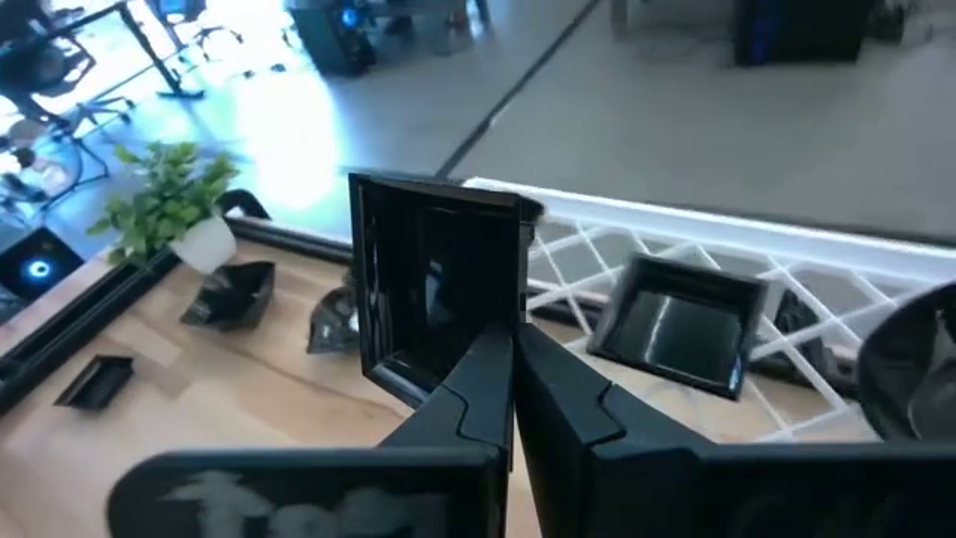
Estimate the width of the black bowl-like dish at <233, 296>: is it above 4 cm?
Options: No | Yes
Yes

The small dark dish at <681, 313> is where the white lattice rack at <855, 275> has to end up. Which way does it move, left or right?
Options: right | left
left

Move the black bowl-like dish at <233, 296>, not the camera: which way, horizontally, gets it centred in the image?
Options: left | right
right

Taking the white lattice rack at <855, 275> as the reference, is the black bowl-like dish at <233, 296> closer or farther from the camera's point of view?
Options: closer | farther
farther

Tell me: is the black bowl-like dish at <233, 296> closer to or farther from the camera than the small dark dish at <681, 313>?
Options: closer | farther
farther

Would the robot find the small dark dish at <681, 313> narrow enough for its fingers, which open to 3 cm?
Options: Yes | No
No

